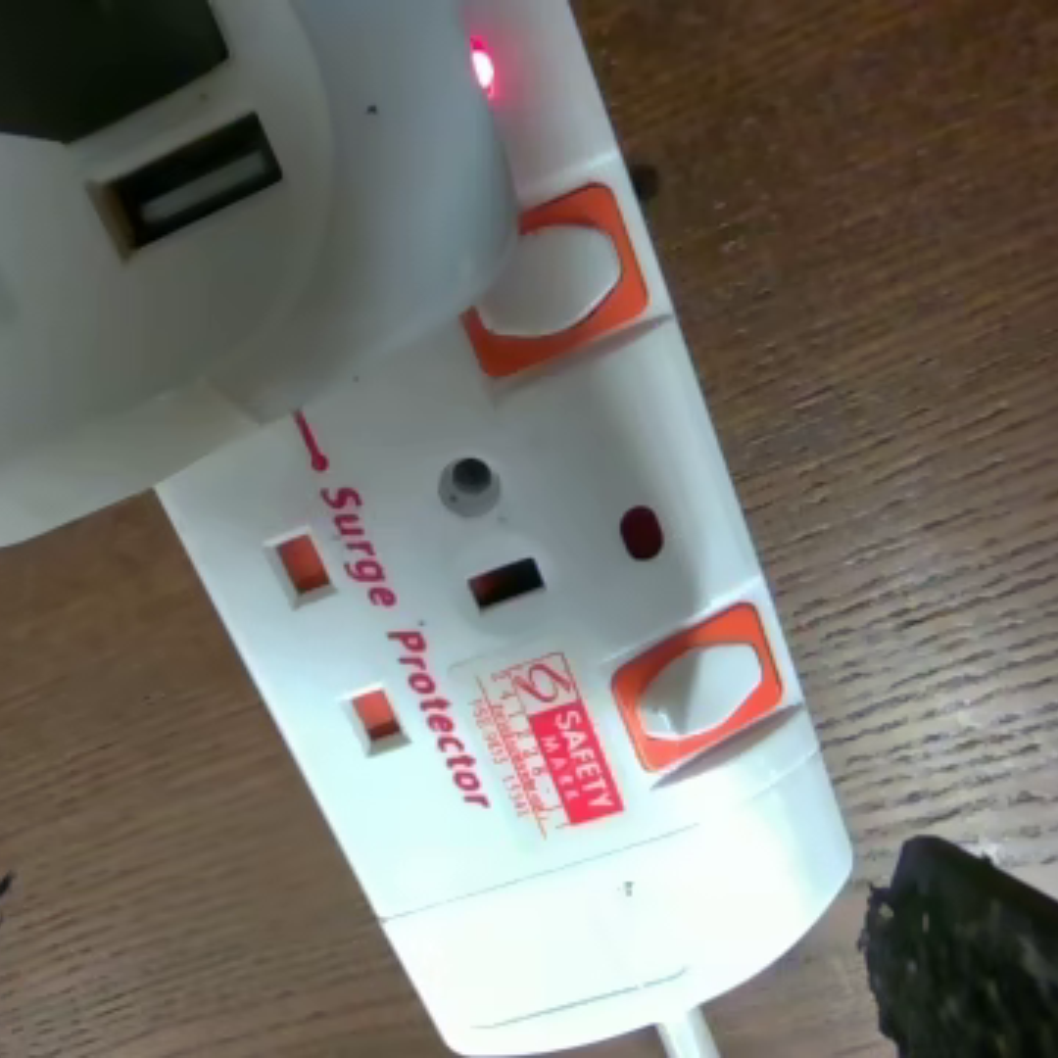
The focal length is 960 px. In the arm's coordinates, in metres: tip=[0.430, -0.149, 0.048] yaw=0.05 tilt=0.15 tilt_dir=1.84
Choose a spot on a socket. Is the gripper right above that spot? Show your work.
Socket: pixel (506, 589)
Spot straight below the gripper: (445, 736)
Error right in the image ≈ 0.008 m
Error up in the image ≈ 0.021 m
Image right, in the arm's axes = (cos(yaw), sin(yaw)) = (cos(0.05), sin(0.05)) = (0.999, 0.050)
Image up, in the arm's axes = (-sin(yaw), cos(yaw)) = (-0.050, 0.999)
Move = error right * image right + error up * image up = 0.008 * (0.999, 0.050) + 0.021 * (-0.050, 0.999) = (0.007, 0.021) m
Goal = tip + move = (0.430, -0.149) + (0.007, 0.021) = (0.437, -0.128) m
Distance to move = sqrt(0.007^2 + 0.021^2) = 0.022 m
Lined up (within 0.02 m)? 0.022 >= 0.02, so no
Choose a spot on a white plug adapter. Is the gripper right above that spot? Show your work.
White plug adapter: pixel (10, 239)
Spot straight below the gripper: (445, 736)
Error right in the image ≈ -0.032 m
Error up in the image ≈ 0.061 m
Image right, in the arm's axes = (cos(yaw), sin(yaw)) = (cos(0.05), sin(0.05)) = (0.999, 0.050)
Image up, in the arm's axes = (-sin(yaw), cos(yaw)) = (-0.050, 0.999)
Move = error right * image right + error up * image up = -0.032 * (0.999, 0.050) + 0.061 * (-0.050, 0.999) = (-0.035, 0.059) m
Goal = tip + move = (0.430, -0.149) + (-0.035, 0.059) = (0.395, -0.090) m
Distance to move = sqrt((-0.035)^2 + 0.059^2) = 0.069 m
Lined up (within 0.02 m)? 0.069 >= 0.02, so no
